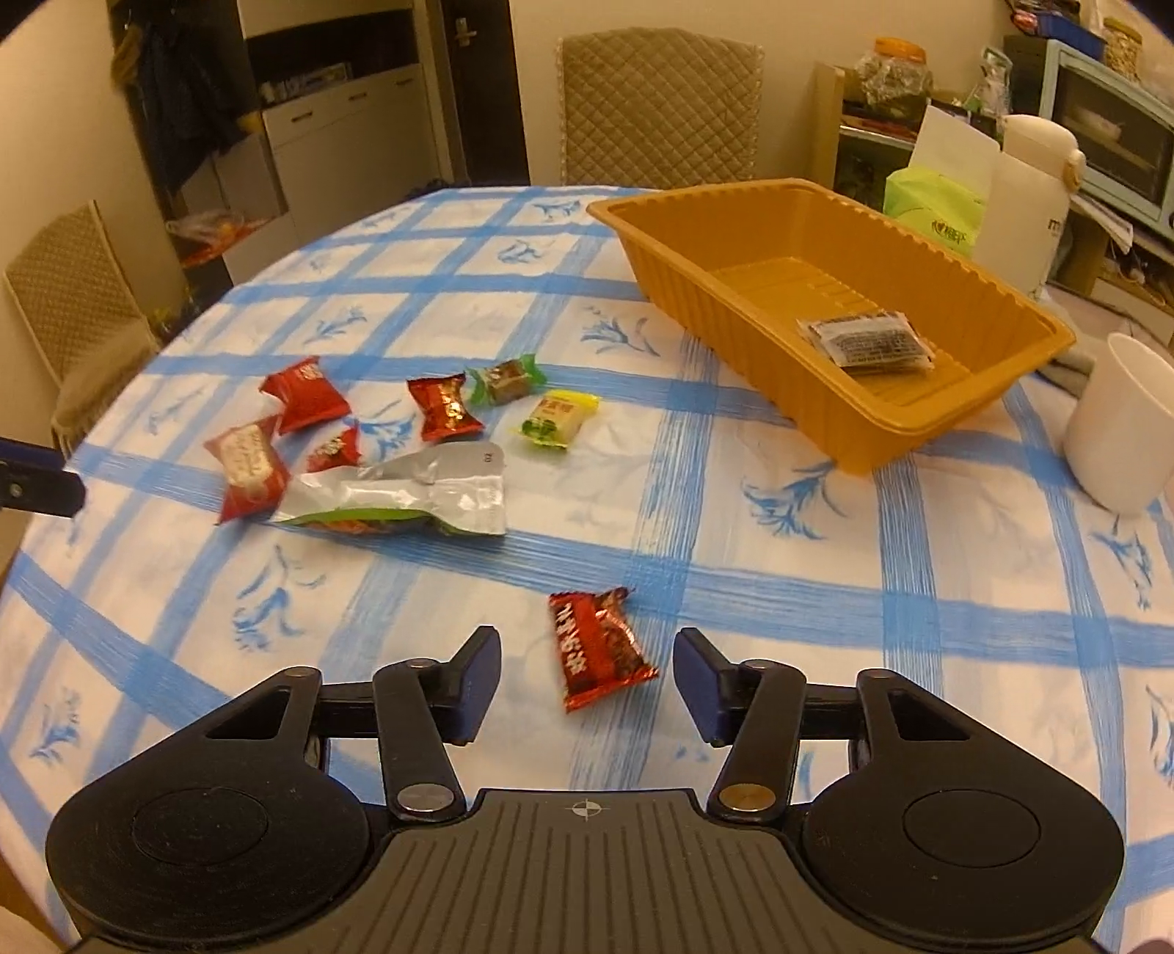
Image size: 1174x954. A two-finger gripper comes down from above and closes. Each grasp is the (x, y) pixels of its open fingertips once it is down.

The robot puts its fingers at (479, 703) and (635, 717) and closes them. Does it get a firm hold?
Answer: No

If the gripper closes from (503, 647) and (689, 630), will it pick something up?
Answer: Yes

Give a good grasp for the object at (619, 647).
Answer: [[529, 655], [660, 632]]

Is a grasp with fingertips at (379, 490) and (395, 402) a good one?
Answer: No

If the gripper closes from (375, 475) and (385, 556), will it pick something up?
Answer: Yes

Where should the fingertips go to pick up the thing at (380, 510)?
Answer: [[370, 576], [446, 434]]

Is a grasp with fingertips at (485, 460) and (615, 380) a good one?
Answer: No

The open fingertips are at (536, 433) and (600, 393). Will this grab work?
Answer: No

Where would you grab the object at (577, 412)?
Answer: [[519, 413], [598, 434]]

